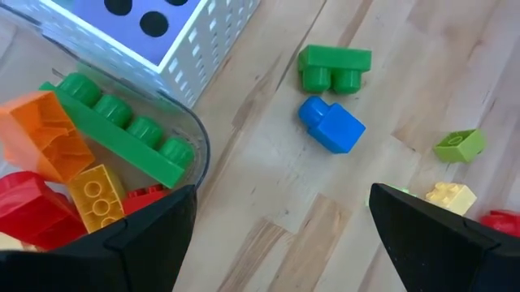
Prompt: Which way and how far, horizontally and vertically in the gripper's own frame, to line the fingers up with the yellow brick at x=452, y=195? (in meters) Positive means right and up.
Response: [0.179, -0.078]

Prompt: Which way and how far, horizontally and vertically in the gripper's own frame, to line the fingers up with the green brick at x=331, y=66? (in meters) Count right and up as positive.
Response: [0.053, 0.044]

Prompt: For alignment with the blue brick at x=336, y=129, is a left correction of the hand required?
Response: no

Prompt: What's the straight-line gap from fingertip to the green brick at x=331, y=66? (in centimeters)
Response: 17.2

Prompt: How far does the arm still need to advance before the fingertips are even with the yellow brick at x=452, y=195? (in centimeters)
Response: 13.3

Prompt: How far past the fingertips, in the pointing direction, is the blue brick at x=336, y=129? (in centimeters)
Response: 13.6

